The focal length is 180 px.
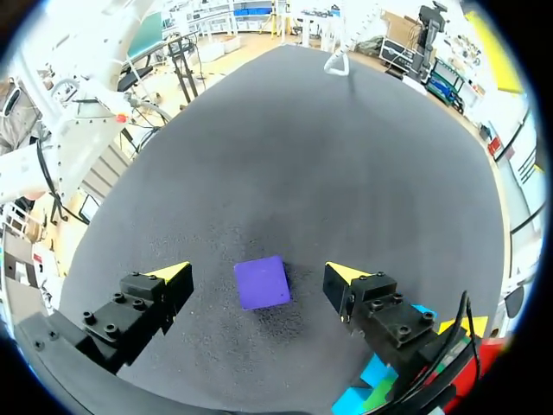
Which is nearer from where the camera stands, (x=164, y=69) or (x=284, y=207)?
(x=284, y=207)

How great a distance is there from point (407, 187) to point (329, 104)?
151 mm

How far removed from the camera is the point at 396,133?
19.4 cm

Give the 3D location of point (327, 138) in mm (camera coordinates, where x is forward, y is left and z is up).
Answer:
(189, -71, 70)

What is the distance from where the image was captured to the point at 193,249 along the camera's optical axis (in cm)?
14.2

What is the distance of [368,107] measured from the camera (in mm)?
218

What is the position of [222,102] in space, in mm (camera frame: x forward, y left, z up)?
(230, 60, 142)

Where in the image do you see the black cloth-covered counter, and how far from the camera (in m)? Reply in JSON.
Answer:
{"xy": [346, 130], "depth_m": 0.194}

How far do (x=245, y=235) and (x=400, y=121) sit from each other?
0.280 meters

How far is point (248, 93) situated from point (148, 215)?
0.212 m

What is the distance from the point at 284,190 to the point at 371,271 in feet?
0.345

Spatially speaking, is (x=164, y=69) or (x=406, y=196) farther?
(x=164, y=69)

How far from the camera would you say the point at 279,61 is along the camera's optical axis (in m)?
0.293

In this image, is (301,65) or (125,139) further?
(125,139)

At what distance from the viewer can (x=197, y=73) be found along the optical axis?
5.936 ft

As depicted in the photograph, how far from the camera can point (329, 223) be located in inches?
5.78

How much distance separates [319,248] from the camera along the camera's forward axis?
0.138m

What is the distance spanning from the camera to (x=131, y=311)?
4.5cm
